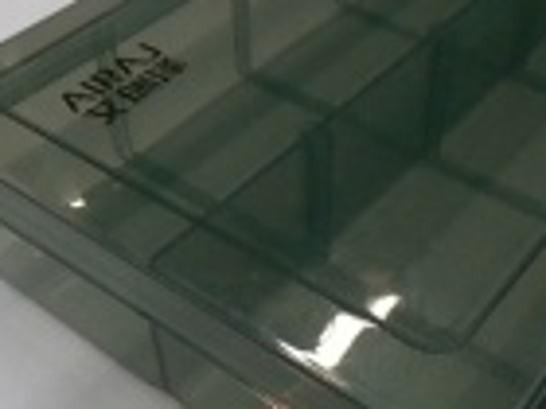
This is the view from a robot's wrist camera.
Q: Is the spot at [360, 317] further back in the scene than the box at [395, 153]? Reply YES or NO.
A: NO
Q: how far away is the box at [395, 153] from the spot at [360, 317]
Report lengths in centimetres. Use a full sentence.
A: Between the spot at [360, 317] and the box at [395, 153], the distance is 8.5 centimeters.
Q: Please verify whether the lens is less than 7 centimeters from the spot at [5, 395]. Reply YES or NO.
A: NO
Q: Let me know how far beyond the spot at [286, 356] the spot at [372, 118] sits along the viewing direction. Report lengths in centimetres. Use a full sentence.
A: The depth of the spot at [372, 118] exceeds that of the spot at [286, 356] by 6.2 centimeters.
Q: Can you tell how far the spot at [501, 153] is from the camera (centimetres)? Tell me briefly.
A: The depth of the spot at [501, 153] is 22.5 centimeters.
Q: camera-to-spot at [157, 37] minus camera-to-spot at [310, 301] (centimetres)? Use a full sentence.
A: With the spot at [310, 301] set to zero depth, the spot at [157, 37] sits at 8.4 centimeters.
